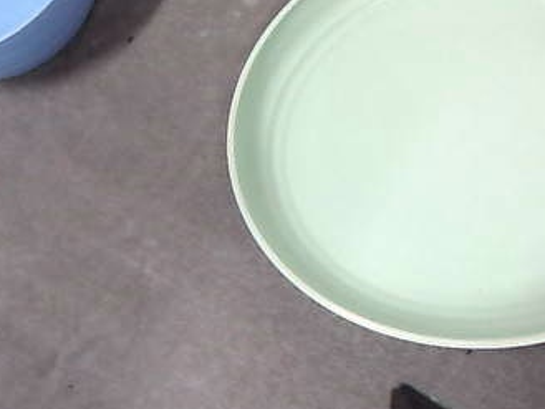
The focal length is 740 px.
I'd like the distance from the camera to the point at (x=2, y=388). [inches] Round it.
13in.
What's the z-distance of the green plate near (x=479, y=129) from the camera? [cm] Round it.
34cm.
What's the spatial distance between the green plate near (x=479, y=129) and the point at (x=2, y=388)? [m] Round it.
0.25m.
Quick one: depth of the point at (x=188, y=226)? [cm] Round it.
36cm.
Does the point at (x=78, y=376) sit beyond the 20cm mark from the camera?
Yes.
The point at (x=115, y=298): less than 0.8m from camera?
Yes.
